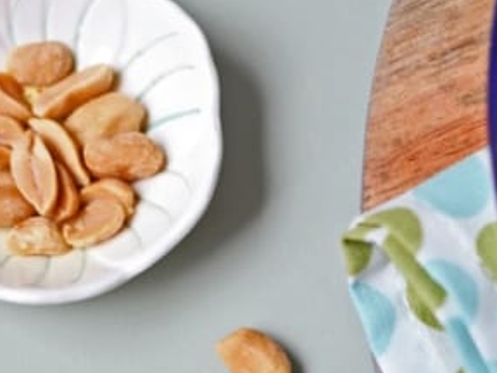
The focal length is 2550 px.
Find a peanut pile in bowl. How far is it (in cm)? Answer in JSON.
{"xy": [52, 152], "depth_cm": 52.9}
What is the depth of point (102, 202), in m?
0.530
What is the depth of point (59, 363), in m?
0.537
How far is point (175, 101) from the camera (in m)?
0.536
